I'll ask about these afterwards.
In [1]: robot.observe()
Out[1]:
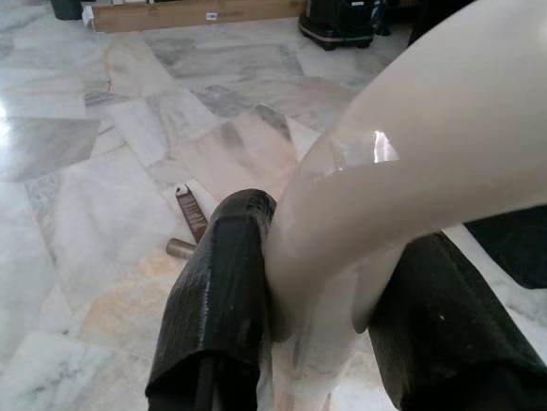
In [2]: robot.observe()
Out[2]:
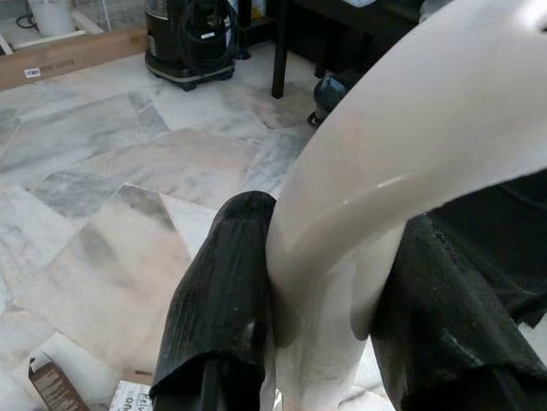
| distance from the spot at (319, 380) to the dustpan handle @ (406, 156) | 6 cm. |
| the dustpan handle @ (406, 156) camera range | 8 cm. |
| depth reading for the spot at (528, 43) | 7 cm. |
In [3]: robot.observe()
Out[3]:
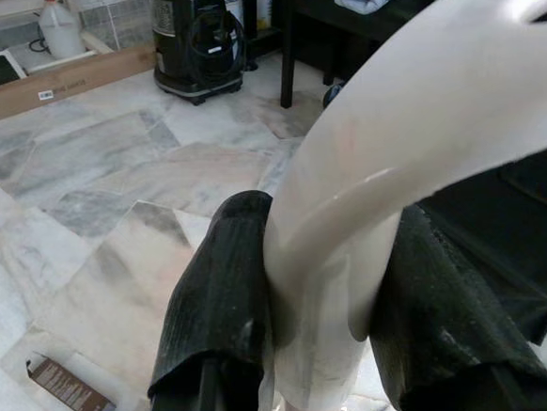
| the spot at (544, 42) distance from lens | 7 cm. |
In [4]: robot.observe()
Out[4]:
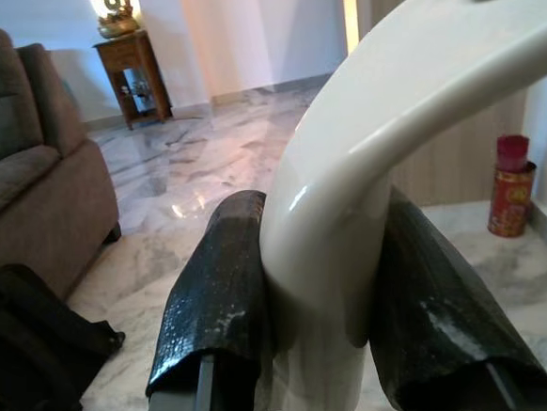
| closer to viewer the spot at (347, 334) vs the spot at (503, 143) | The spot at (347, 334). |
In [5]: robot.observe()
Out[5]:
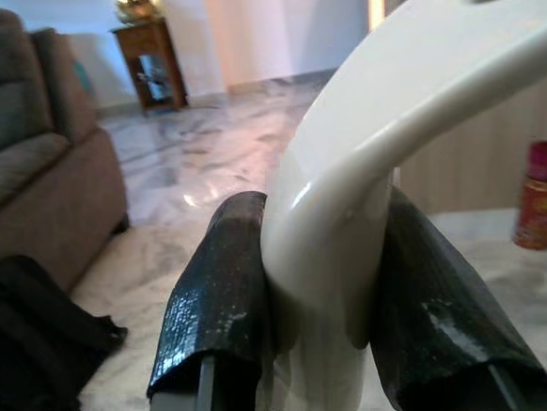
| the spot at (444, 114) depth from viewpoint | 6 cm. |
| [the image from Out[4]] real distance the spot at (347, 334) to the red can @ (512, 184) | 127 cm. |
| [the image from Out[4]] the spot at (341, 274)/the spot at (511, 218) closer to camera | The spot at (341, 274). |
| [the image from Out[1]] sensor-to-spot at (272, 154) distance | 121 cm. |
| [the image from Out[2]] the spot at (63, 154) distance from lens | 117 cm. |
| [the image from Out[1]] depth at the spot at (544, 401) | 9 cm. |
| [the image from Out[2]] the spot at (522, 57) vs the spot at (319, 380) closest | The spot at (522, 57). |
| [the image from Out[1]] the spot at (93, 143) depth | 119 cm. |
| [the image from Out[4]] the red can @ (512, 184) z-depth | 114 cm. |
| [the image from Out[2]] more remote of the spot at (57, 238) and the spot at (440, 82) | The spot at (57, 238). |
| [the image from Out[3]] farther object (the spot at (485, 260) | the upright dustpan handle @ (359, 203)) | The spot at (485, 260). |
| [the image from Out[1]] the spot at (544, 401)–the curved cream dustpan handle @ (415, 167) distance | 6 cm. |
